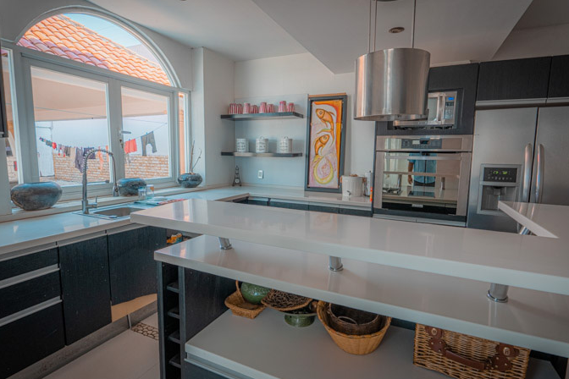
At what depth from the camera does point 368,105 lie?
1.34 metres

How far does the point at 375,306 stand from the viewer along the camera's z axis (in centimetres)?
92

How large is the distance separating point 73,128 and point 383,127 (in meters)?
2.80

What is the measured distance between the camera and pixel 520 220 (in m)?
1.35

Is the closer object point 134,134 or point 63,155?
point 63,155

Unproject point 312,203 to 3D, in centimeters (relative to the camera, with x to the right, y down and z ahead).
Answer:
(30, 15, 313)

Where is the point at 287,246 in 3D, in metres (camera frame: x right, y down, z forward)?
(0.01, 0.18, 0.92)

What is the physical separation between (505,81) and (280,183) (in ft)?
8.42

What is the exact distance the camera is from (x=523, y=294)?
3.24 feet

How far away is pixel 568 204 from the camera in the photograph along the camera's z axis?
7.27 ft

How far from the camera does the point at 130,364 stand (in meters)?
2.00

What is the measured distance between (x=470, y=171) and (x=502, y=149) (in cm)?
29

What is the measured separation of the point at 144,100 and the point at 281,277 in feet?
9.70

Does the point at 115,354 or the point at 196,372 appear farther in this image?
the point at 115,354

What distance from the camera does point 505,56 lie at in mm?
2847

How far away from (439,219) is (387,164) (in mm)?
690

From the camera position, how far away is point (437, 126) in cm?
262

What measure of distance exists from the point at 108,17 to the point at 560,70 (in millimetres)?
3813

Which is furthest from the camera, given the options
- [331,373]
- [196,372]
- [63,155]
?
[63,155]

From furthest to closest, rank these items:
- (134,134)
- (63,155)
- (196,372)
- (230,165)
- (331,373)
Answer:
(230,165), (134,134), (63,155), (196,372), (331,373)

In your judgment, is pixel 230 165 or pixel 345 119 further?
pixel 230 165

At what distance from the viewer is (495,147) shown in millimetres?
2422

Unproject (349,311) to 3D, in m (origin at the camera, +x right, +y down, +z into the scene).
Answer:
(0.29, 0.54, 1.29)
